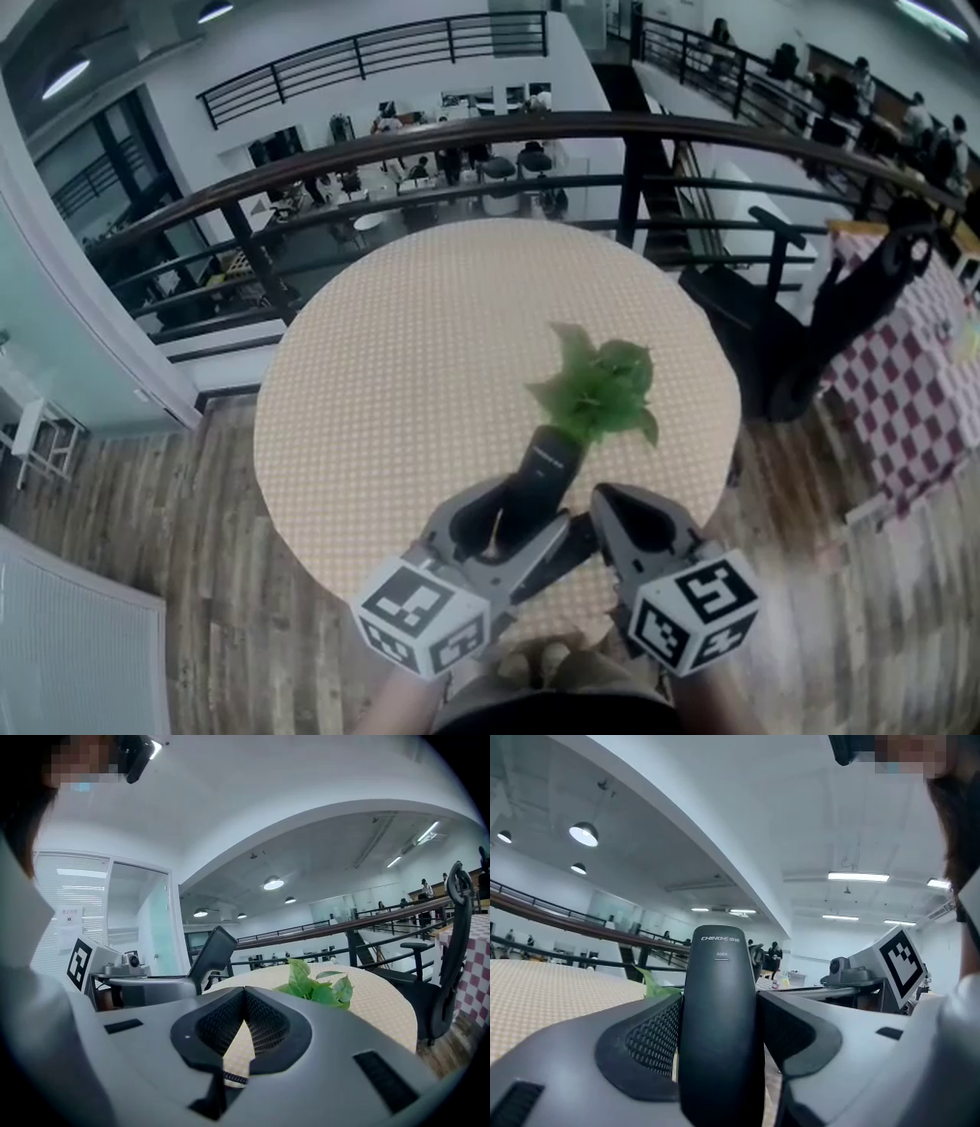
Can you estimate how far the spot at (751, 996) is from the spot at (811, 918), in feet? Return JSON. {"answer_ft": 21.6}
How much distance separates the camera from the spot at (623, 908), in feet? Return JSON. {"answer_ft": 14.8}
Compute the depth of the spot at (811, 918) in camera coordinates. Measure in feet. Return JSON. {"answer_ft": 19.1}
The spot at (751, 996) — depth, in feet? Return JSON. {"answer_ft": 0.3}
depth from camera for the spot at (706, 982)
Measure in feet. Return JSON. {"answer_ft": 0.3}
